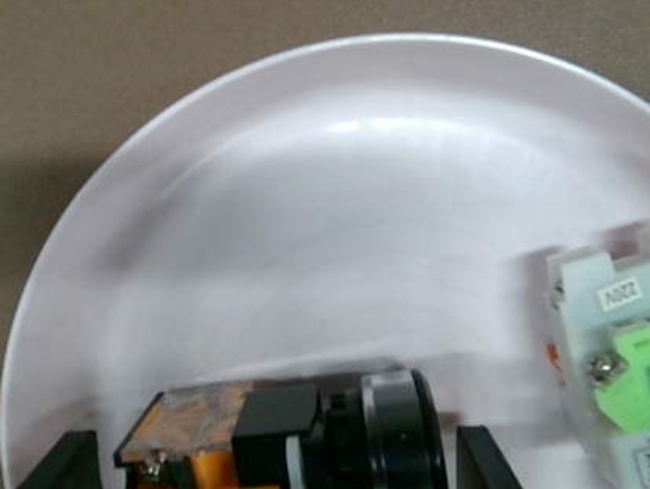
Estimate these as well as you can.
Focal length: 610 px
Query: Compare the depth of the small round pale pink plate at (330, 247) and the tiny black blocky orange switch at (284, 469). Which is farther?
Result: The small round pale pink plate, it's more distant.
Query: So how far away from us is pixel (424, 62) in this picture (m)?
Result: About 0.13 m from the camera.
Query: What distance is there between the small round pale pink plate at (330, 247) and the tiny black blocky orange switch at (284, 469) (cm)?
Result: 5 cm or so.
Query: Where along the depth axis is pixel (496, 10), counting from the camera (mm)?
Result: I'd estimate 140 mm.
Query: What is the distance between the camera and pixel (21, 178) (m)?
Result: I'd say 0.15 m.
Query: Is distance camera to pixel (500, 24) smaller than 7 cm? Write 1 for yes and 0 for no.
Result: 0
